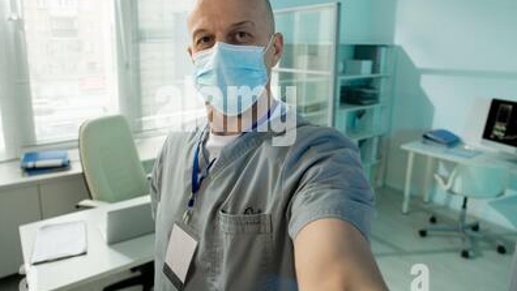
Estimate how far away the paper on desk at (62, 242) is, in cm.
132.0
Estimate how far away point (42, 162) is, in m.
2.156
